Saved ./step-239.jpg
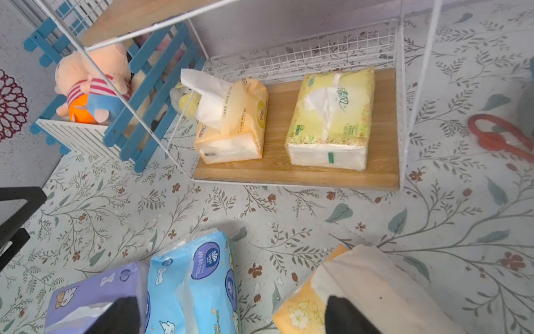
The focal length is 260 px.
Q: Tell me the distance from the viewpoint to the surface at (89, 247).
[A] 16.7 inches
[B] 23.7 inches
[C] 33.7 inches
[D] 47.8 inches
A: [A]
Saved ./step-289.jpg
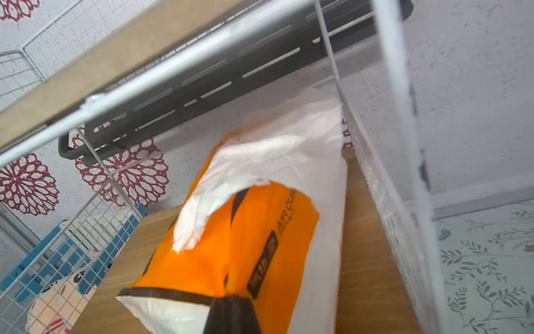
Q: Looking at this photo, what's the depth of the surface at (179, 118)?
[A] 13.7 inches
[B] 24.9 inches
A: [A]
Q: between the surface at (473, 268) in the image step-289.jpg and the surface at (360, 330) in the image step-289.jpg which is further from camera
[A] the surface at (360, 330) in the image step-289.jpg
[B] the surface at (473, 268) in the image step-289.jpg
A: [B]
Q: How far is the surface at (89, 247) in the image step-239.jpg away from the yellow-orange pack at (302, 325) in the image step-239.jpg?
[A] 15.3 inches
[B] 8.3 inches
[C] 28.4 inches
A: [A]
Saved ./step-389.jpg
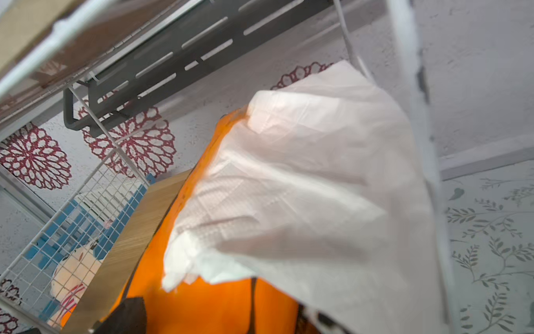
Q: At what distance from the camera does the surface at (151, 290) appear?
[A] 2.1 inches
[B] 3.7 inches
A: [B]
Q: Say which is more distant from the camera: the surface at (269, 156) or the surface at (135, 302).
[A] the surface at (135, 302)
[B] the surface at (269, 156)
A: [B]
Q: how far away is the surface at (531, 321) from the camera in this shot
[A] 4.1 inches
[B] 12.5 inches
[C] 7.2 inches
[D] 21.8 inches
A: [B]
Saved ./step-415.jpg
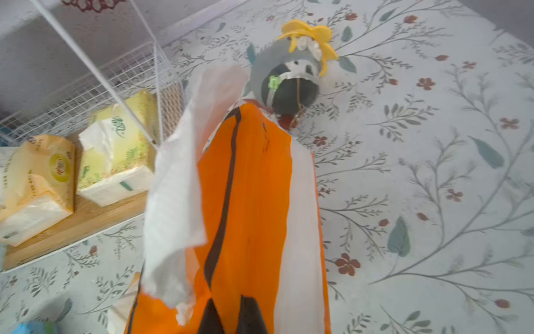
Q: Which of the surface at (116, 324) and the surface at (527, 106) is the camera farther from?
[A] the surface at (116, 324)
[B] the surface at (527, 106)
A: [B]
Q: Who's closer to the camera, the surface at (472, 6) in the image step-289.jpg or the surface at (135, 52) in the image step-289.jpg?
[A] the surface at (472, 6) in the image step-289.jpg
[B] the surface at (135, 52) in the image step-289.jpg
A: [B]
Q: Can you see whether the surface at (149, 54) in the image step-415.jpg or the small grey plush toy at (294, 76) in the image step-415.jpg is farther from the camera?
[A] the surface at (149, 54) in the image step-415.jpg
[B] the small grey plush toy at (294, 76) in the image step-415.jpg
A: [A]
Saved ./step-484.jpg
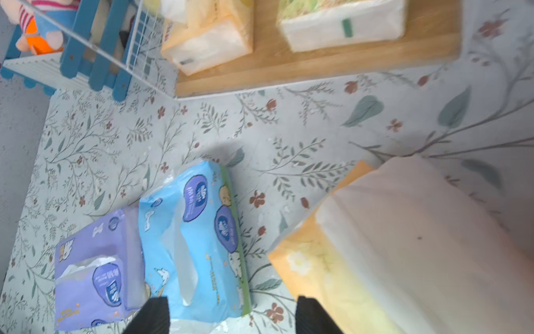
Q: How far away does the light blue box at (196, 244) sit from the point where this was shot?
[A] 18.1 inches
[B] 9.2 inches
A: [B]
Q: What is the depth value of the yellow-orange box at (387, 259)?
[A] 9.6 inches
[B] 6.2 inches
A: [B]
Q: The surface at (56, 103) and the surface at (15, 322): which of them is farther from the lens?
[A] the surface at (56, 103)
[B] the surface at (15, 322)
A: [A]
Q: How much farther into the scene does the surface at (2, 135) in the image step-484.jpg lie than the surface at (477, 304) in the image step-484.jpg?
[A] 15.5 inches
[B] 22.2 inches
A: [A]
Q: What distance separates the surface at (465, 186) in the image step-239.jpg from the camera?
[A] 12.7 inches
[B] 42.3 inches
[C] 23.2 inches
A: [A]
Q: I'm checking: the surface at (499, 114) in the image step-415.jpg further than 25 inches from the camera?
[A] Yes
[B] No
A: [B]
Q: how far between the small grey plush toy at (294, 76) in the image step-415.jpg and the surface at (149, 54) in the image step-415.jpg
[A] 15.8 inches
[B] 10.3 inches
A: [A]
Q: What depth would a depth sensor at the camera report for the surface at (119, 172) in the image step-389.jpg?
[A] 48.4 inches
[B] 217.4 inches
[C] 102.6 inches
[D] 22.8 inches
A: [D]
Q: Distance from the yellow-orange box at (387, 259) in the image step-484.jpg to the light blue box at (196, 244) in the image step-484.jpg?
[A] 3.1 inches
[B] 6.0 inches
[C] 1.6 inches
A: [B]
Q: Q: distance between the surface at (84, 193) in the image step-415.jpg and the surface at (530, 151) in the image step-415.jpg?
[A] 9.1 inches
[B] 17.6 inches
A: [B]
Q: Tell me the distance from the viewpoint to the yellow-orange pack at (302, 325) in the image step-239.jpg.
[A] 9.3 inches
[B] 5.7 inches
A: [A]
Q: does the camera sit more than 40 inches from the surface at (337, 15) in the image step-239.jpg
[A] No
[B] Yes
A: [A]
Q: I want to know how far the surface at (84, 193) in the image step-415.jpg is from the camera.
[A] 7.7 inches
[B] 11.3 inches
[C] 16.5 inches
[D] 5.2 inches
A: [B]
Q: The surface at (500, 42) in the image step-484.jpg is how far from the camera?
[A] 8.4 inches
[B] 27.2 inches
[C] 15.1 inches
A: [A]
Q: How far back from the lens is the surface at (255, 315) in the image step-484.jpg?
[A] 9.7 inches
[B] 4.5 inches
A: [A]
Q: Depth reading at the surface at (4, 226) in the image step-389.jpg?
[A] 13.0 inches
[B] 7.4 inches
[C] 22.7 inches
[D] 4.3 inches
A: [C]
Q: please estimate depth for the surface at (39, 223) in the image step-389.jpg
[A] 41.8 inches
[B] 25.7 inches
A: [B]
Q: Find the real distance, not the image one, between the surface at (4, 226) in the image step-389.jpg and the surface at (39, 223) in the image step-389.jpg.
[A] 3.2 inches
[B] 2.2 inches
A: [A]
